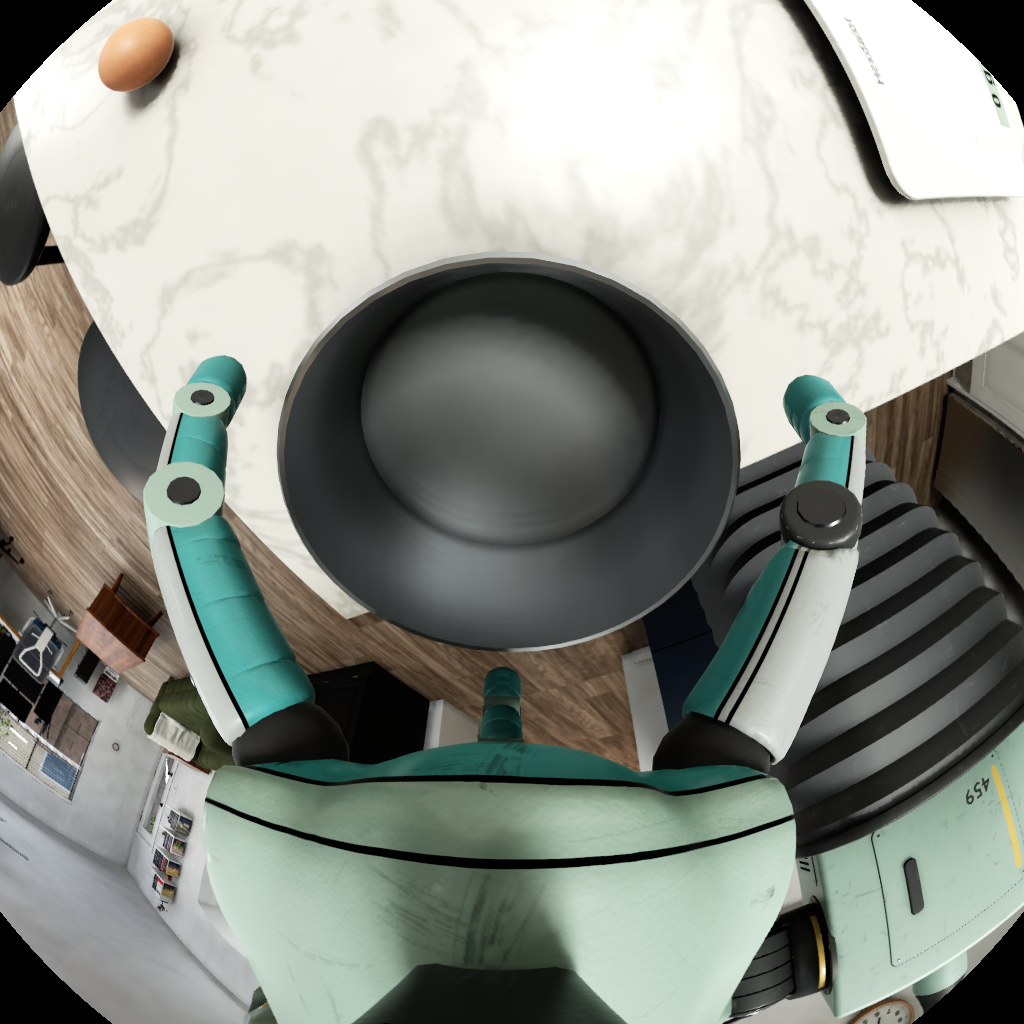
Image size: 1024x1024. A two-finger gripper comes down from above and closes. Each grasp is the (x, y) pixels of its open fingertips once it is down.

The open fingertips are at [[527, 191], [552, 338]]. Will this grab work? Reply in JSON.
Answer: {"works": true}

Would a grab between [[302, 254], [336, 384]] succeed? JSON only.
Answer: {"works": false, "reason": "finger_hits_object"}

